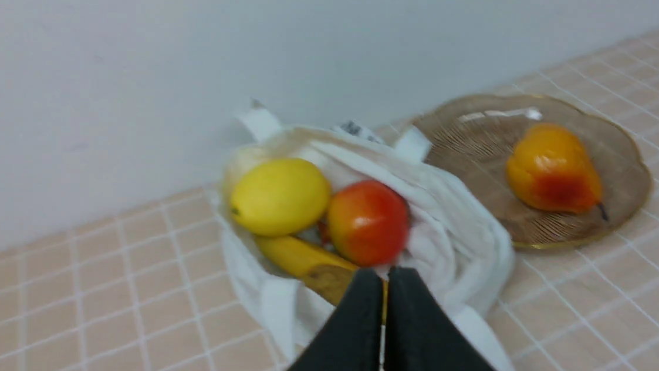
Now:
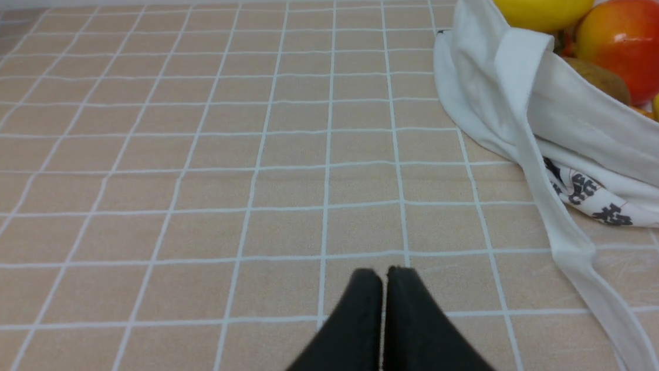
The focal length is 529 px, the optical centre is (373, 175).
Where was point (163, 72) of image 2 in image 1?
out of view
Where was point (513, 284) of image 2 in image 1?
out of view
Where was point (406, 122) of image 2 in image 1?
[215, 338]
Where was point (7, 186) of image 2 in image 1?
out of view
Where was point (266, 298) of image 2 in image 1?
out of view
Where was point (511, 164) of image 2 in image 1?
hidden
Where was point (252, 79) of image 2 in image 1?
[58, 341]
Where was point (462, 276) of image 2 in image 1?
out of view
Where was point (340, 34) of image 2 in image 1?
[134, 254]
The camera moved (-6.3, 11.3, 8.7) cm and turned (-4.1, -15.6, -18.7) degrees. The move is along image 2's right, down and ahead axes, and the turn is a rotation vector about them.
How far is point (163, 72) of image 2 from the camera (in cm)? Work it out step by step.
Same point in image 1: out of view, so can't triangulate
Depth ≈ 43.7 cm
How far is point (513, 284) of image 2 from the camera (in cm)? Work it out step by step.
Same point in image 1: out of view, so can't triangulate
Depth ≈ 28.1 cm
